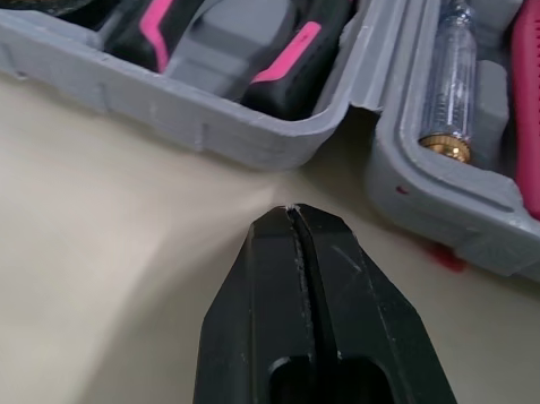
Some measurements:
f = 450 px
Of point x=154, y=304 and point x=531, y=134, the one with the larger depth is point x=531, y=134.
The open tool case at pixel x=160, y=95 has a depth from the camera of 9.4 centimeters.
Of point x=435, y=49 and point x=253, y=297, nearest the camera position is point x=253, y=297.
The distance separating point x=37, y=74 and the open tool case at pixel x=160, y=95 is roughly 3.5 centimeters.
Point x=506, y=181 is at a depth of 9.6 centimeters.
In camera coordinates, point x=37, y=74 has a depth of 10.4 centimeters.
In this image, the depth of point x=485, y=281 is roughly 10.3 centimeters.
